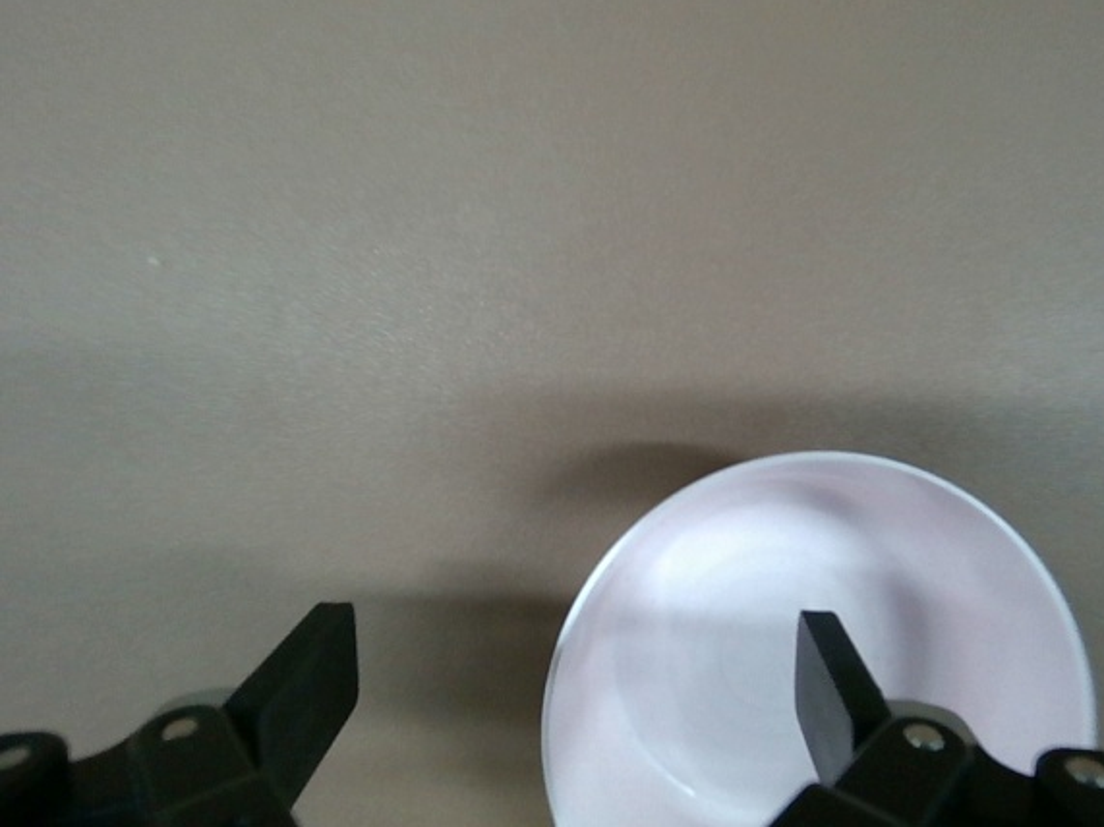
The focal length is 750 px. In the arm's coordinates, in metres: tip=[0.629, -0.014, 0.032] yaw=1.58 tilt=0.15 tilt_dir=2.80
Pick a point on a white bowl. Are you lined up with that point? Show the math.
White bowl: pixel (668, 719)
Going straight down, the gripper lands at: (577, 649)
Gap right in the image ≈ 0.022 m
Gap up in the image ≈ -0.026 m
Image right, in the arm's axes = (cos(yaw), sin(yaw)) = (cos(1.58), sin(1.58)) = (-0.009, 1.000)
Image up, in the arm's axes = (-sin(yaw), cos(yaw)) = (-1.000, -0.009)
Move = gap right × image right + gap up × image up = 0.022 × (-0.009, 1.000) + (-0.026) × (-1.000, -0.009) = (0.026, 0.022) m
Goal = tip + move = (0.629, -0.014) + (0.026, 0.022) = (0.655, 0.008) m
Length of the move = √(0.026² + 0.022²) = 0.034 m
Lined up (within 0.02 m)? 0.034 ≥ 0.02, so no
